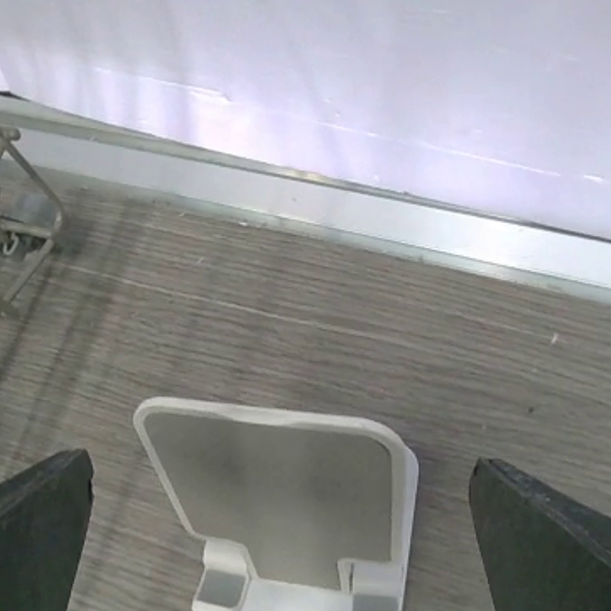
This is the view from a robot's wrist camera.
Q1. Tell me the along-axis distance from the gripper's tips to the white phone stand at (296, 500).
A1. 0.7 cm

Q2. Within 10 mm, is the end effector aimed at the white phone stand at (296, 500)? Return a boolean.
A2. False

